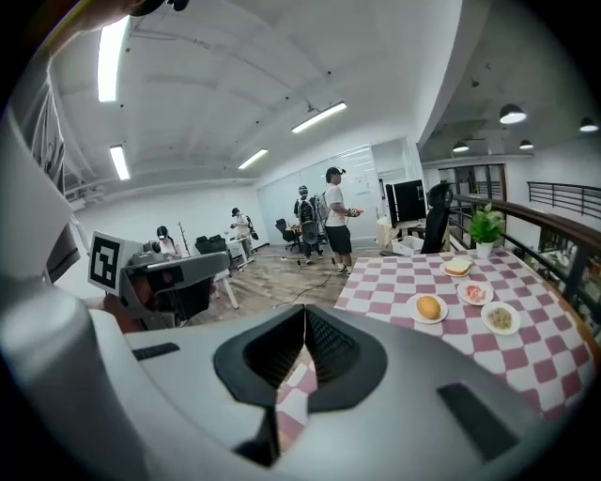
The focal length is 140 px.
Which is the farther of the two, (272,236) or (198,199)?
(272,236)

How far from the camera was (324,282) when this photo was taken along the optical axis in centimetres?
223.2

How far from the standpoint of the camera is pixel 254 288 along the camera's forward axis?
2.524 m

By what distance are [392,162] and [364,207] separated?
1.347 meters

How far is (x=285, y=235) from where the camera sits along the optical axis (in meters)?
4.555

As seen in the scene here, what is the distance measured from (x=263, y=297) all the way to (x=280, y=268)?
1128mm

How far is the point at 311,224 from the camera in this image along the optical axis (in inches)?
116.90

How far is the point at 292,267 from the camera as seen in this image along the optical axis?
10.288 feet

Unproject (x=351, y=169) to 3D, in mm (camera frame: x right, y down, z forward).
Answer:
(1211, -1773, 3335)

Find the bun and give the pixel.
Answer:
[428, 308]

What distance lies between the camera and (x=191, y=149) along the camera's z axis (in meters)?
3.154

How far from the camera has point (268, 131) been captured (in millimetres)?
3553

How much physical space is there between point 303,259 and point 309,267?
1.731 ft

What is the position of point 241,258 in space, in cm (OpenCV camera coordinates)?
(-215.7, 69.5, 463.8)

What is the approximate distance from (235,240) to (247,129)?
3.268 meters

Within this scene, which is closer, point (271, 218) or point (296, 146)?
point (296, 146)

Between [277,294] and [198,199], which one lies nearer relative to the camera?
[277,294]

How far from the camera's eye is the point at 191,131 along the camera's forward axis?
2493mm
